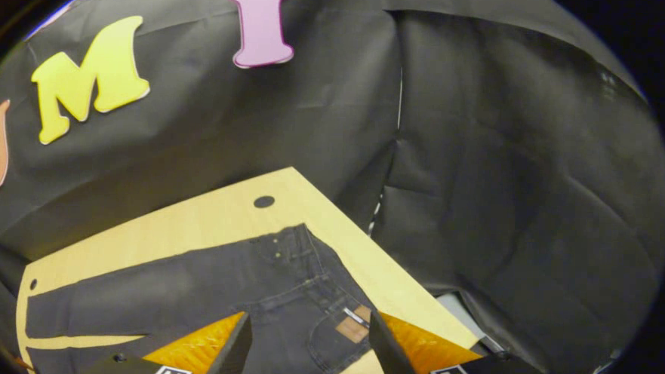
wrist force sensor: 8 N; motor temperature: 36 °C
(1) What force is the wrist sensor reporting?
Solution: The wrist force sensor reports 8 N.
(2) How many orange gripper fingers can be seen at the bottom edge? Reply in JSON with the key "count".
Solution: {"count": 2}
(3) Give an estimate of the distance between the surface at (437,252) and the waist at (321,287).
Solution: 84.6 centimeters
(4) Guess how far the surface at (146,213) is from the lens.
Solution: 51.5 centimeters
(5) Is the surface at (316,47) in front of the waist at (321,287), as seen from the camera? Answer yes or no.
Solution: no
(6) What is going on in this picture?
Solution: A gripper is held over a pair of dark trousers laid on a light wooden surface, with black sheeting and colourful letters behind.
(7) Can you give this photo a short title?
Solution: Dark jeans on a pale table
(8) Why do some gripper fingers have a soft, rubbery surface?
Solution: A soft, rubbery surface adds grip and helps the fingers hold things without damaging them.
